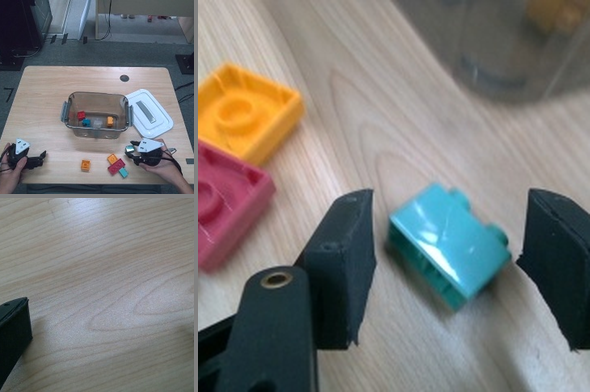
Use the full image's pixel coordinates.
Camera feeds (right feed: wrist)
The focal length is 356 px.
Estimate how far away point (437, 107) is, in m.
0.145
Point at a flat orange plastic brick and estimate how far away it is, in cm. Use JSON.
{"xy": [234, 111], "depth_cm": 12.3}
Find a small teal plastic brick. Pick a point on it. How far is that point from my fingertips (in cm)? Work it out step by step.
Where the fingertips would meet: pixel (448, 216), depth ≈ 11.2 cm
Small teal plastic brick: pixel (450, 244), depth ≈ 8.6 cm
Ahead = object depth − fingertip depth = 8.6 − 11.2 = -2.6 cm
Right of the fingertips ≈ -0.2 cm
Down from the fingertips ≈ 0.5 cm
Distance = √(ahead² + right² + down²) = √((-2.6)² + (-0.2)² + 0.5²) = 2.7 cm
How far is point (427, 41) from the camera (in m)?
0.159
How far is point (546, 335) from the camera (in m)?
0.104
